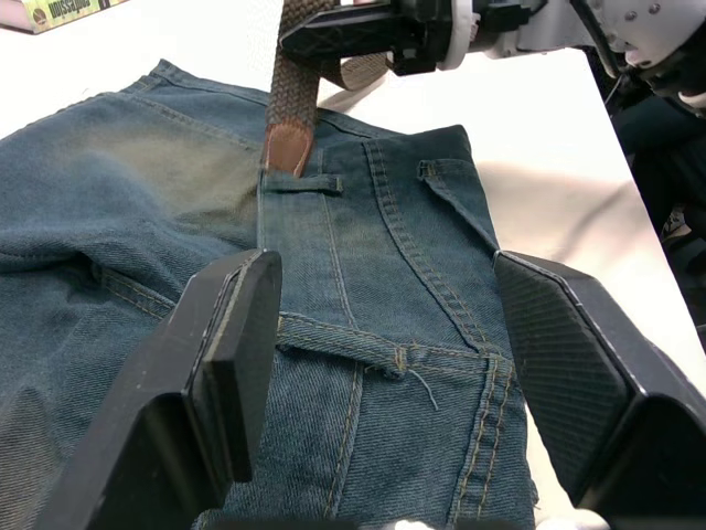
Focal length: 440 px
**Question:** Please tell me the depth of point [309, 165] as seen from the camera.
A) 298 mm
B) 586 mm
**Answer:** A) 298 mm

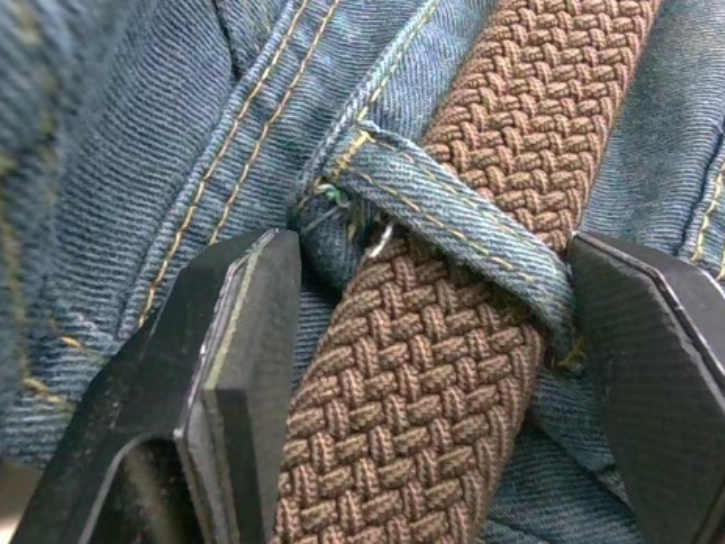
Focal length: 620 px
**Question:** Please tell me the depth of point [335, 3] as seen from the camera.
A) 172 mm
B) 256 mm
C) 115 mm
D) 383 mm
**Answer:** C) 115 mm

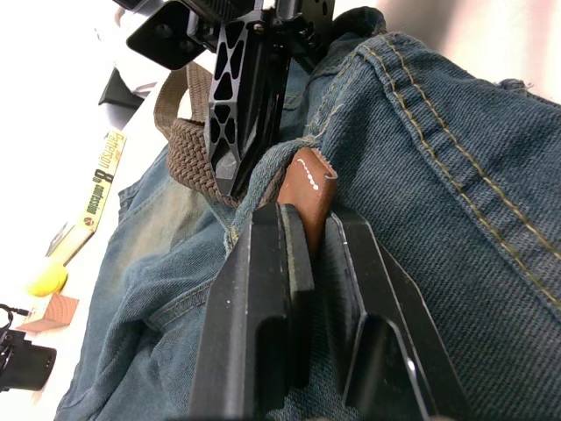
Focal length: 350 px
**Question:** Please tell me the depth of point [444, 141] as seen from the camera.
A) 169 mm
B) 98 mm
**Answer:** B) 98 mm

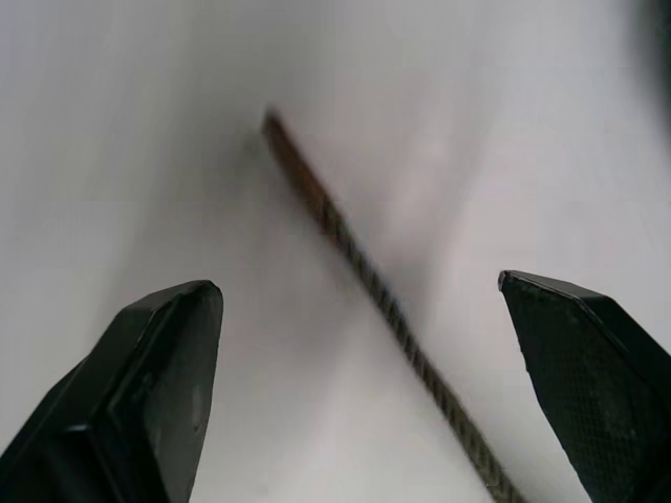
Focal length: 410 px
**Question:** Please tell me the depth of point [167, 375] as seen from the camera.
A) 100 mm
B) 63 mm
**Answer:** B) 63 mm

